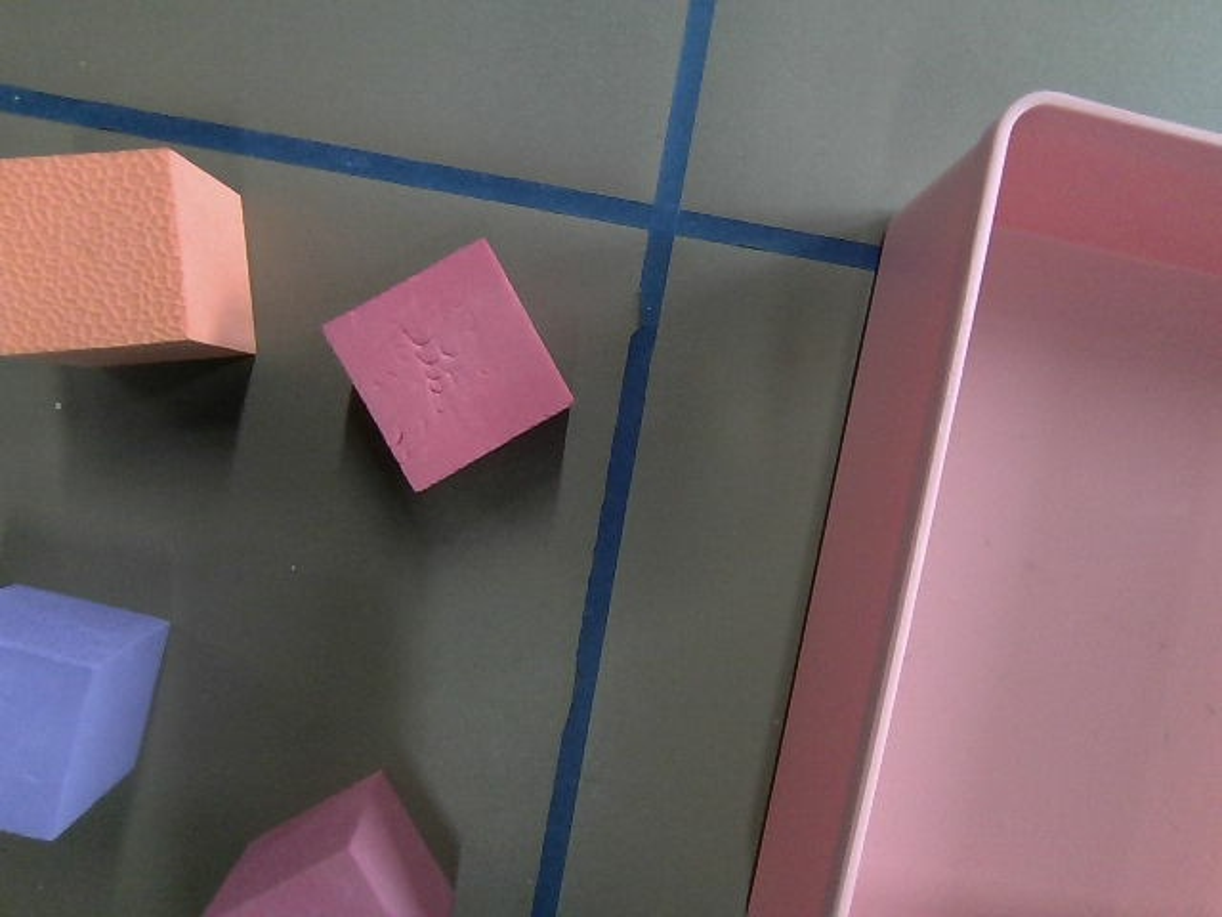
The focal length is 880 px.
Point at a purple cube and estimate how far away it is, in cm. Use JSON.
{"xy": [79, 660], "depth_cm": 28.4}
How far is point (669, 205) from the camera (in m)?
0.346
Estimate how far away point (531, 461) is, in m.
0.347
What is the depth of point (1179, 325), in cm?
36.1
